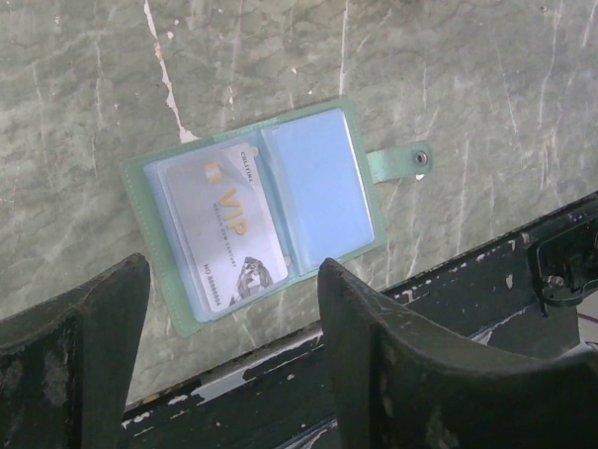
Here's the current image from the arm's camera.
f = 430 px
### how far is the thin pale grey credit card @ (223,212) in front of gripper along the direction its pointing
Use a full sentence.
The approach-axis offset between the TCP and the thin pale grey credit card @ (223,212) is 72 mm.

